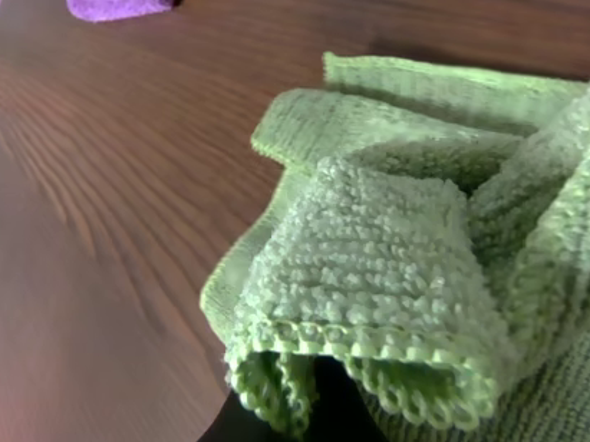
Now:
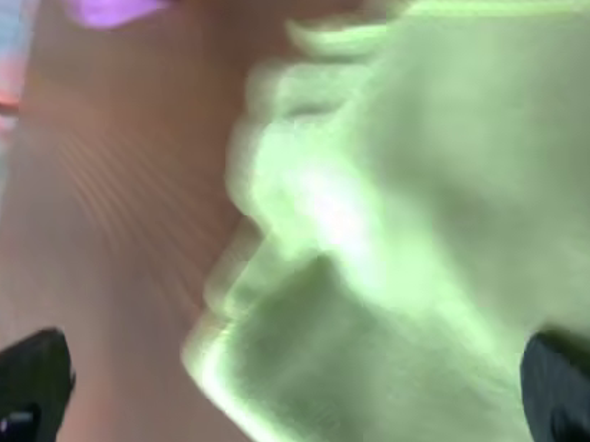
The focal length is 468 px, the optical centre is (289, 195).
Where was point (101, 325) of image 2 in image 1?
[52, 320]
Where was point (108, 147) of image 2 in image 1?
[83, 138]
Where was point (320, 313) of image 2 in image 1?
hidden
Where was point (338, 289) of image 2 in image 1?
hidden
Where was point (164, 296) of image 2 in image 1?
[133, 293]
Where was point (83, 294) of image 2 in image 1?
[34, 287]
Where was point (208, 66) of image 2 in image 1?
[210, 72]
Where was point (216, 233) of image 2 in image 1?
[201, 233]
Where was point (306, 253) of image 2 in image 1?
hidden
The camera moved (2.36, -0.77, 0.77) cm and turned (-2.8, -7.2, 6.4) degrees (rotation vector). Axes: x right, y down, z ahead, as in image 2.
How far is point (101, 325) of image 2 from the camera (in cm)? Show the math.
Same point in image 1: (52, 320)
Lens distortion: small
Corrected for the turn = (52, 320) rotated by (2.8, 7.2, -6.4) degrees = (137, 311)
Parallax in x = 137 - 101 = 36 px
Pixels from centre = 137 - 289 = -152 px
Depth = (focal length * move right - pixels from centre * move ahead) / parallax = (468 * 2.36 - (-152) * 0.77) / 36 = (1104.48 - (-117.04)) / 36 = 1221.52 / 36 = 33.9 cm
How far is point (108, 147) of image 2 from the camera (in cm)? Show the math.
Same point in image 1: (83, 138)
Lens distortion: small
Corrected for the turn = (83, 138) rotated by (2.8, 7.2, -6.4) degrees = (143, 137)
Parallax in x = 143 - 108 = 35 px
Pixels from centre = 143 - 289 = -146 px
Depth = (focal length * move right - pixels from centre * move ahead) / parallax = (468 * 2.36 - (-146) * 0.77) / 35 = (1104.48 - (-112.42)) / 35 = 1216.9 / 35 = 34.8 cm
